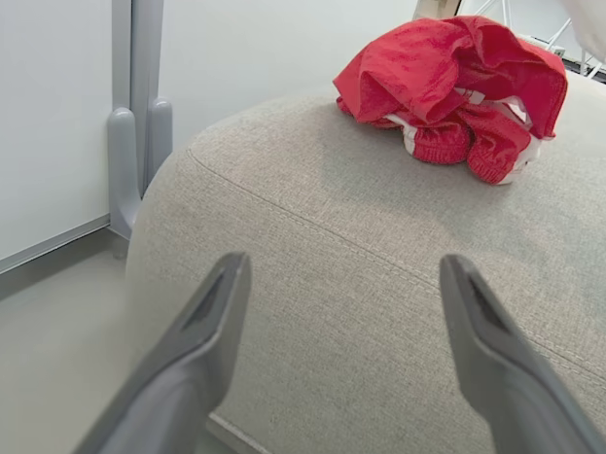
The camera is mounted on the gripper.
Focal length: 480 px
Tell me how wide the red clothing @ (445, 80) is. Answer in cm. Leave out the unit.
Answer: 11
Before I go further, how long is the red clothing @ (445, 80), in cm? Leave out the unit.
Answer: 16
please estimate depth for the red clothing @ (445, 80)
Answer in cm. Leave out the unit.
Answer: 36
